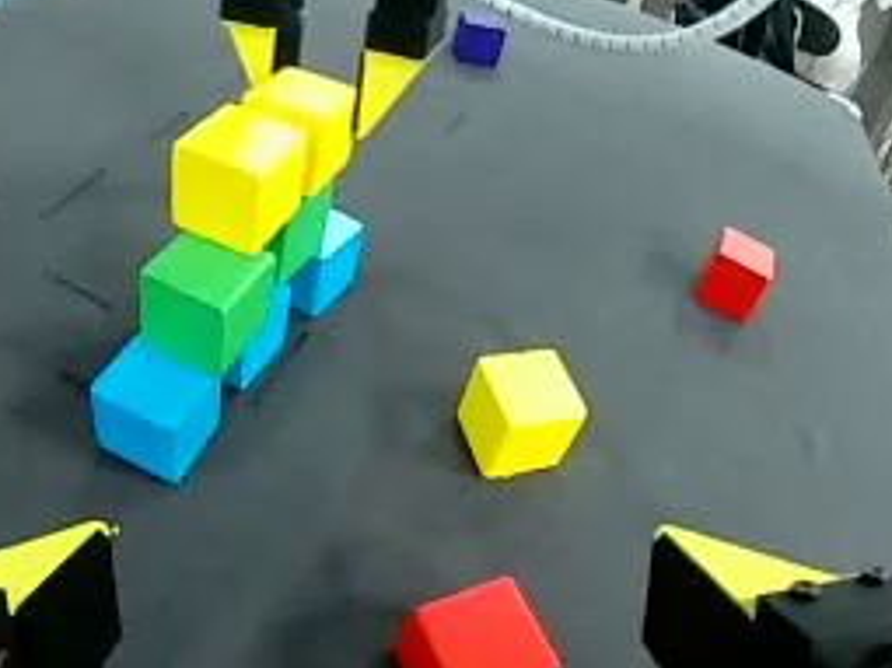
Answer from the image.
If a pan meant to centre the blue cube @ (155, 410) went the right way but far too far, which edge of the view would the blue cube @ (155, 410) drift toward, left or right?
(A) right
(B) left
A
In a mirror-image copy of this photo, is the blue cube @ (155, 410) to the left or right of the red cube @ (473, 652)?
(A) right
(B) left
A
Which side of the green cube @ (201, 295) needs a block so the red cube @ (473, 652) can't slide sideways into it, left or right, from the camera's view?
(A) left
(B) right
B
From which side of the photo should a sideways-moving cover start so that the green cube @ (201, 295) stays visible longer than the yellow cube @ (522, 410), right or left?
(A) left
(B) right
B
